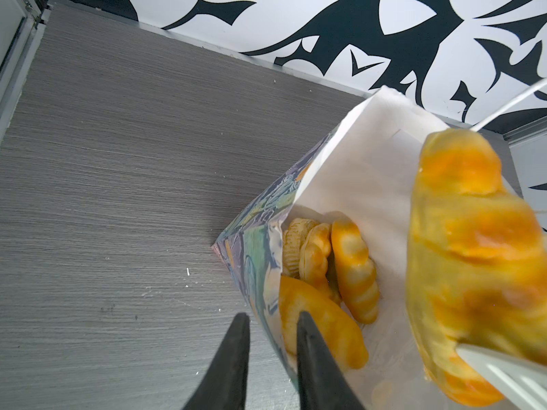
Prompt: can u tell if the croissant at 486,285 is left or right of gripper
Response: right

Prompt: vertical offset, wrist-cam image, gripper line to the croissant at 486,285
In millimeters, please. Number only. Count up as positive.
Response: 12

Prompt: What distance separates the croissant at 486,285 from the camera, in millimeters? Number only.
Response: 99

